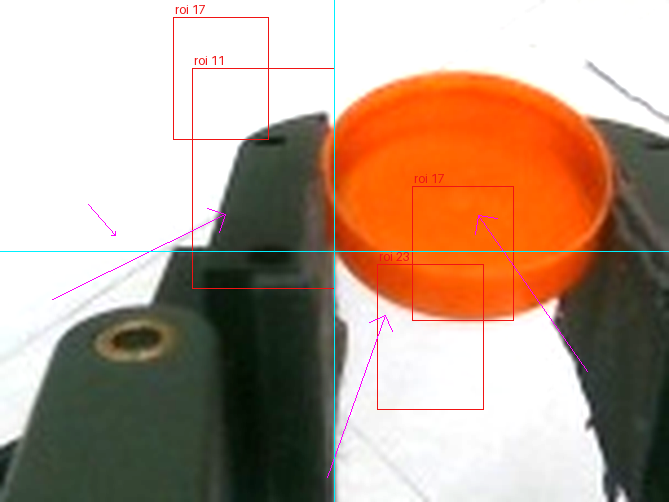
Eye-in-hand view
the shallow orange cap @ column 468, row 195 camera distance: 3.3 inches
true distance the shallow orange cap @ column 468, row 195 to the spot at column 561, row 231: 0.3 inches
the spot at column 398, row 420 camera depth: 6.4 inches
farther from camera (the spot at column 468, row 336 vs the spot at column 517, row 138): The spot at column 468, row 336
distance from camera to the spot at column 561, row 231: 3.3 inches
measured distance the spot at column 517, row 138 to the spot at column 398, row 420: 3.3 inches
